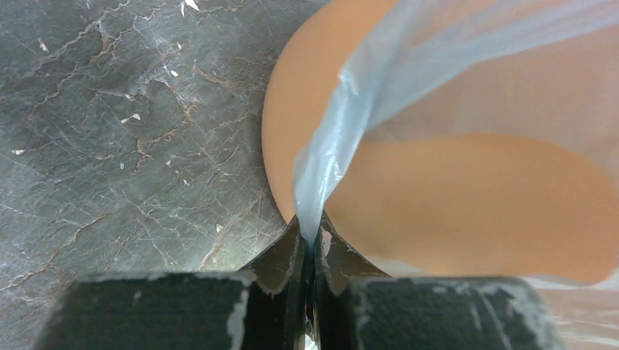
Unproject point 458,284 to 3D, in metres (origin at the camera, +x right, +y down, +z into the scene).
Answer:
(0.015, 0.011, 0.032)

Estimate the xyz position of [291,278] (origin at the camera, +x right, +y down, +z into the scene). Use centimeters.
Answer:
(-0.5, 2.4, 7.2)

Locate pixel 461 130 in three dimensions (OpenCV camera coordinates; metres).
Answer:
(0.062, -0.019, 0.133)

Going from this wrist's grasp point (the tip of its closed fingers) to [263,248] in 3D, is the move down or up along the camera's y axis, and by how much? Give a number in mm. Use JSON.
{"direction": "down", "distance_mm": 29}

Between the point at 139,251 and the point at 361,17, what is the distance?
0.540 ft

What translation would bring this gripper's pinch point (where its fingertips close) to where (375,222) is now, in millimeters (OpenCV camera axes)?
(31, 3, -1)

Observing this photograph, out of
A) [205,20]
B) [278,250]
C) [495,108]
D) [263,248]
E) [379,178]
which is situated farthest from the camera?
[263,248]

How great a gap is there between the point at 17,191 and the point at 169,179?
0.195ft

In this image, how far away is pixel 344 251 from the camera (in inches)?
3.65

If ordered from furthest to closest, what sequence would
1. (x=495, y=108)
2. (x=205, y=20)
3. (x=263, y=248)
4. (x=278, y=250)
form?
(x=263, y=248)
(x=205, y=20)
(x=495, y=108)
(x=278, y=250)

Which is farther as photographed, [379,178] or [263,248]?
[263,248]

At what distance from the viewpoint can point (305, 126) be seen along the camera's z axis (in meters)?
0.175

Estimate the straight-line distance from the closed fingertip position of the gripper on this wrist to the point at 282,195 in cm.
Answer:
5.1

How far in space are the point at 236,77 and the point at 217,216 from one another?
0.086 m

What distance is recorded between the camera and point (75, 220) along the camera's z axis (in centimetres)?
13.9

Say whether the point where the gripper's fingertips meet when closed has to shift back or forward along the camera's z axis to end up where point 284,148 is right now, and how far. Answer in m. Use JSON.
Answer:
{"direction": "forward", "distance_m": 0.036}

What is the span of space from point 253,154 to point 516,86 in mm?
144

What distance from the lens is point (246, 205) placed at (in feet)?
0.648

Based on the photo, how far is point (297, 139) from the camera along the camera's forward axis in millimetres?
178

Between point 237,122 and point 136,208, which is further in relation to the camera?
point 237,122

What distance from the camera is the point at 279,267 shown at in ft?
0.266

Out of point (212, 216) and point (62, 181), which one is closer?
point (62, 181)

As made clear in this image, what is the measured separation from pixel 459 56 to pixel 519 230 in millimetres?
77

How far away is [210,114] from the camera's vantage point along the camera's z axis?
182 millimetres

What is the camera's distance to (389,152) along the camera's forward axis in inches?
5.85

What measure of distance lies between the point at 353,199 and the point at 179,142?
98mm

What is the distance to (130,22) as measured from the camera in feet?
0.507
